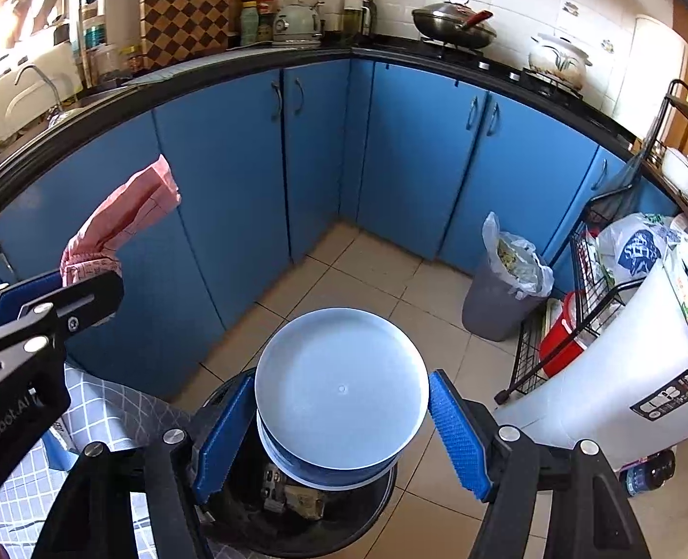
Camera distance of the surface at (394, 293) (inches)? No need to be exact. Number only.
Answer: 43
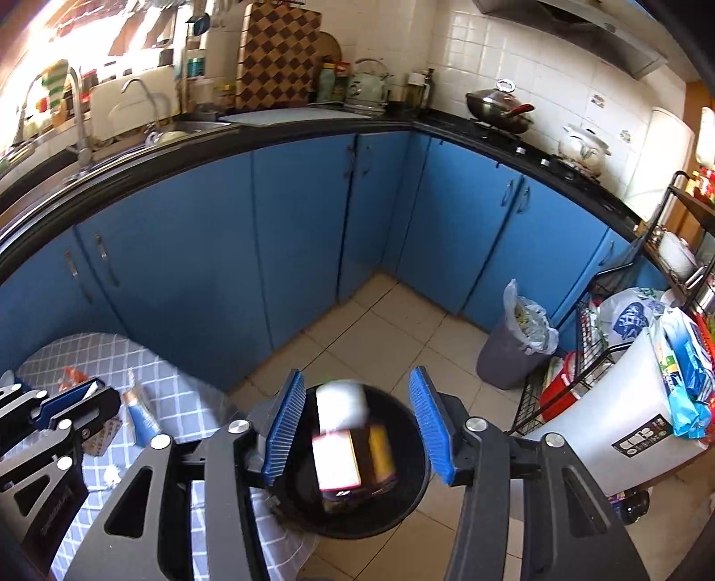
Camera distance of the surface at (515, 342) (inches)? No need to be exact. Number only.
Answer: 33
